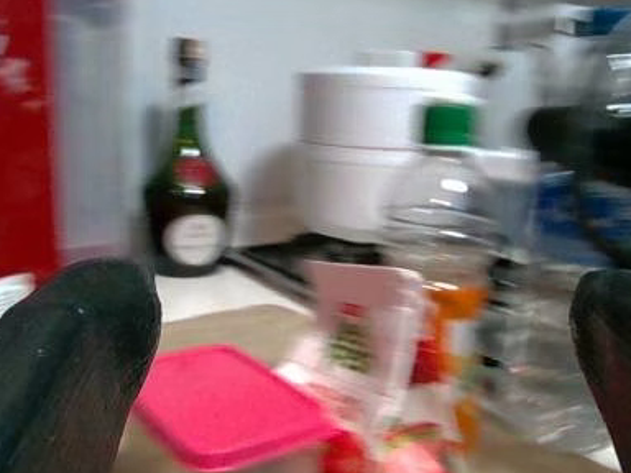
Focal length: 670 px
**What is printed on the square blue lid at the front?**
The square lid at the front is pink, not blue, and no print can be made out on it.

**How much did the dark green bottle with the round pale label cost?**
Can't tell from the photo.

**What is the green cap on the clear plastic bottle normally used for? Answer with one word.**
Sealing

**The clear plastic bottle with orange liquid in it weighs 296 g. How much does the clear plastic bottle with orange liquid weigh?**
The clear plastic bottle weighs 296 g.

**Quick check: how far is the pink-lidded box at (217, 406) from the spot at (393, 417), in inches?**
Straight-line distance, the pink-lidded box at (217, 406) to the spot at (393, 417): 2.8in.

